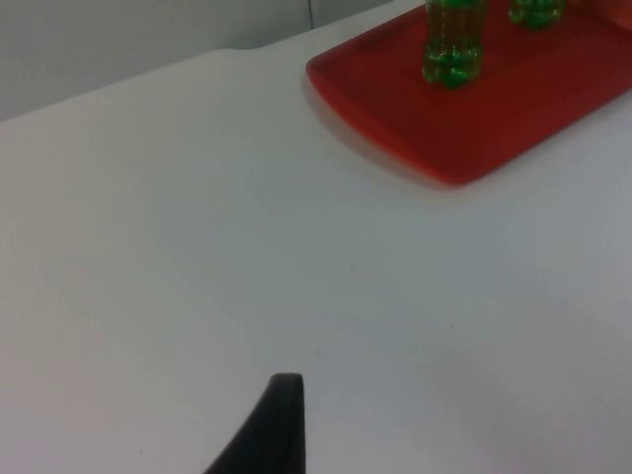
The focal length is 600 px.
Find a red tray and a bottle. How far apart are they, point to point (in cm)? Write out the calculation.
Red tray: at (545, 78), depth: about 64.5 cm
Bottle: at (452, 49), depth: about 61.9 cm
Offset across the image: about 10.6 cm
Depth offset = 64.5 - 61.9 = 2.6 cm
Total distance = sqrt(offset across the image^2 + depth offset^2) = sqrt(10.6^2 + 2.6^2) = 10.9 cm
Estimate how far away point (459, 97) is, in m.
0.638
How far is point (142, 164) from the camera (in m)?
0.620
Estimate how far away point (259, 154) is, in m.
0.614
